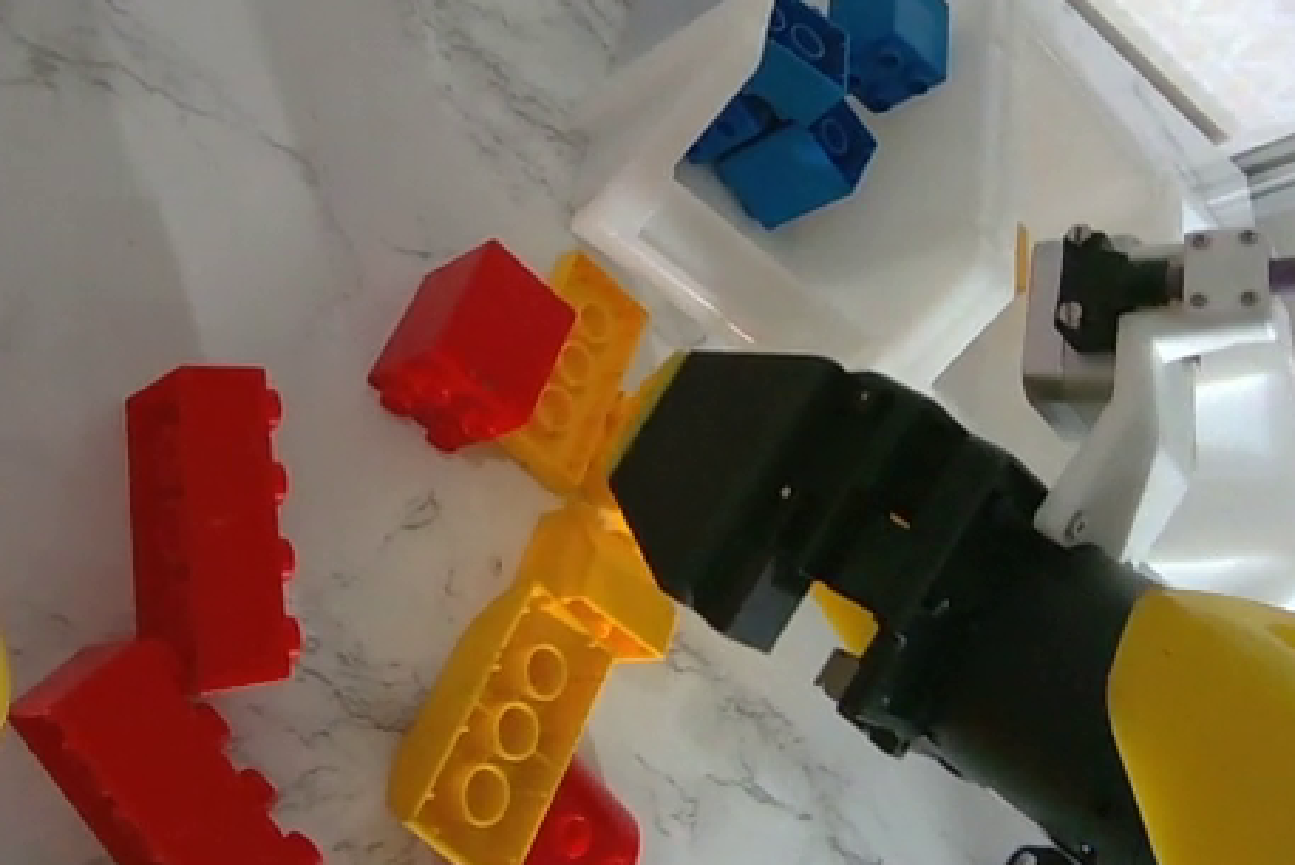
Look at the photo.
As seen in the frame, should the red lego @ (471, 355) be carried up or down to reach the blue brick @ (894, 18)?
Up.
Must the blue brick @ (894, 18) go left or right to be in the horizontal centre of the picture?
Left.
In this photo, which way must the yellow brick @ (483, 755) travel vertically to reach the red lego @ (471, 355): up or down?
Up.
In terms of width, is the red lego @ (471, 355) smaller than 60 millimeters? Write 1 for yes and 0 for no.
1
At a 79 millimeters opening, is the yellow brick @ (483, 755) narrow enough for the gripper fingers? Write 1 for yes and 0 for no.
1
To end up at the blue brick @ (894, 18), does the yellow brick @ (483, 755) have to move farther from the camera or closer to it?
Farther.
